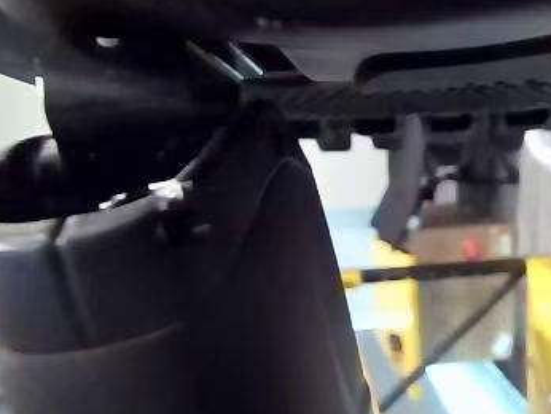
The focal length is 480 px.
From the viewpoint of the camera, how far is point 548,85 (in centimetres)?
7.6

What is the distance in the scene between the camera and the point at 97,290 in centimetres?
4.9

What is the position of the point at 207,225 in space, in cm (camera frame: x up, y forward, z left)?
(-0.2, 5.4, 0.7)

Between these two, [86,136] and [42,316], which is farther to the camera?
[86,136]

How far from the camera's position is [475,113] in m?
0.090

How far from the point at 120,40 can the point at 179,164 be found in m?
0.018

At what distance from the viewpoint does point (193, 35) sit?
66 mm

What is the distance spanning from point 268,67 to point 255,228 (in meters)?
0.028

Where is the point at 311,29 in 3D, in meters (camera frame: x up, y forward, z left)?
(0.023, 0.061, -0.005)

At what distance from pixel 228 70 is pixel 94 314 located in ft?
0.133

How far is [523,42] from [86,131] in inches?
2.47

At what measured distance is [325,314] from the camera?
2.71 inches

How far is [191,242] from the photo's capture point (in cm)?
5.3

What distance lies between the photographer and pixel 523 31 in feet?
0.191

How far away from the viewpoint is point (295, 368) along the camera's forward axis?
6.4 cm

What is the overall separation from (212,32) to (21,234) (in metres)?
0.033

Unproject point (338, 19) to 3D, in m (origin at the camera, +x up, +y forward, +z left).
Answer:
(0.024, 0.059, -0.008)

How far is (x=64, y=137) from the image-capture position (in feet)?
0.232
